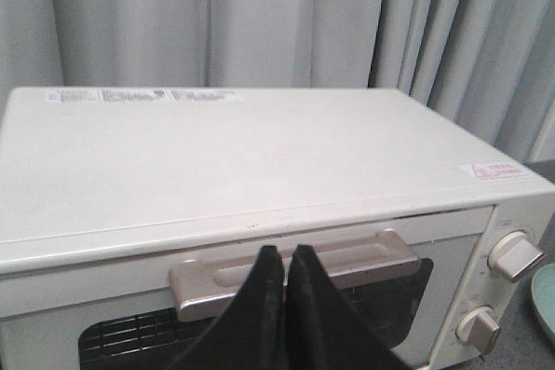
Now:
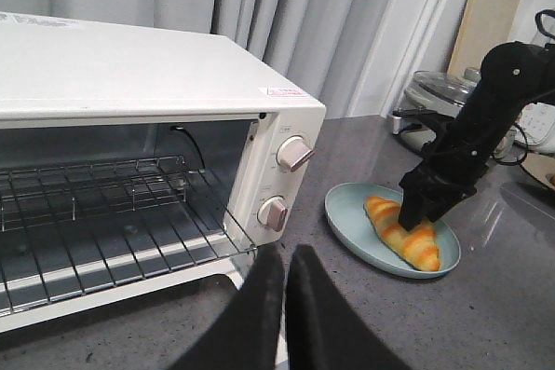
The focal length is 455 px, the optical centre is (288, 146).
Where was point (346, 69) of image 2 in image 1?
[530, 104]
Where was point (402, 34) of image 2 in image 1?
out of view
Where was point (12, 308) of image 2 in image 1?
out of view
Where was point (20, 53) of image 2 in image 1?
[179, 144]
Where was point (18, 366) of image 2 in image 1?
out of view
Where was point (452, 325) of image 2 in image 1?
out of view
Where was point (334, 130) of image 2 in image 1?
hidden
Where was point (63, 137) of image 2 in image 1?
hidden
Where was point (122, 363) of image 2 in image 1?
out of view
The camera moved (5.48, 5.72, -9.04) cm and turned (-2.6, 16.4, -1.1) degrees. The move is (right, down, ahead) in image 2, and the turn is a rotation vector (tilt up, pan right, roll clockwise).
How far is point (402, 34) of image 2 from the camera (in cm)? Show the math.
Match in image 1: out of view, so can't triangulate
Depth ~ 102.9 cm
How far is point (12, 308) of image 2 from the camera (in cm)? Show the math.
Match in image 1: out of view, so can't triangulate
Depth ~ 35.4 cm
